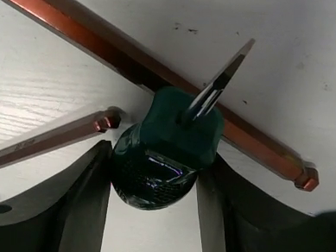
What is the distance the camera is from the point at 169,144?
0.339ft

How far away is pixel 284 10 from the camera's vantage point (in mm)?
95

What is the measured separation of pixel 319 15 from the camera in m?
0.094

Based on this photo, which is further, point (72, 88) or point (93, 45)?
point (72, 88)

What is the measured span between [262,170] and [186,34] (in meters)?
0.077

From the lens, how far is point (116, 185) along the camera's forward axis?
0.133 meters

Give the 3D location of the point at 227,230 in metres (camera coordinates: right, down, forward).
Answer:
(0.014, 0.025, 0.082)

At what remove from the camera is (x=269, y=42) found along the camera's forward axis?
10.4cm

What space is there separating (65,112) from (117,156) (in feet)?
0.131

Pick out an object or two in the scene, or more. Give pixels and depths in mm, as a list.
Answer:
- stubby green-handled screwdriver [182,123]: 106 mm

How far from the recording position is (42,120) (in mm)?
159

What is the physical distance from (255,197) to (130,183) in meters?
0.052

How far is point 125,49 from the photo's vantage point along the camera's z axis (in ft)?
0.371

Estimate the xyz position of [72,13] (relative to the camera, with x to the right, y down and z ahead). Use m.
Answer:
(-0.030, -0.036, 0.106)

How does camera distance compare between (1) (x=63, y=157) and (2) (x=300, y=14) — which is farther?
(1) (x=63, y=157)

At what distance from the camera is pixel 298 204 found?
6.67 inches

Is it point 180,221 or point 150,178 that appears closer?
point 150,178

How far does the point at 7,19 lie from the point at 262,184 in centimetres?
13.0
